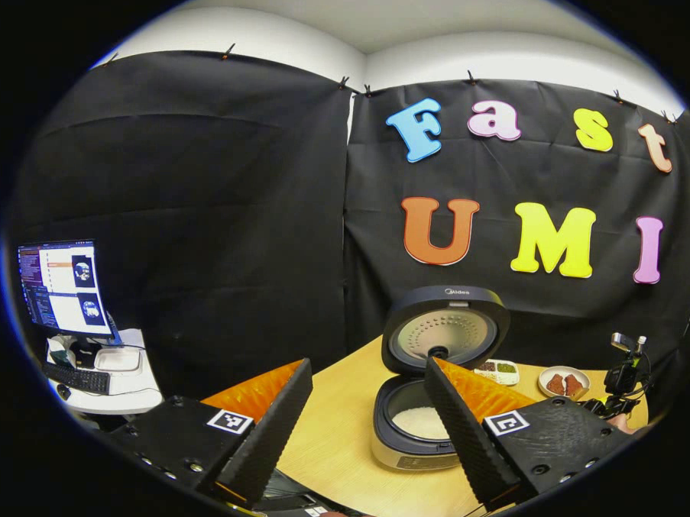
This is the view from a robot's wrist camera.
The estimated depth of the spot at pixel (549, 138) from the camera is 54.9cm.
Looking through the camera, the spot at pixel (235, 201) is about 78.1cm away.
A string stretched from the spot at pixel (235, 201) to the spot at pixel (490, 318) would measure 83.7cm.
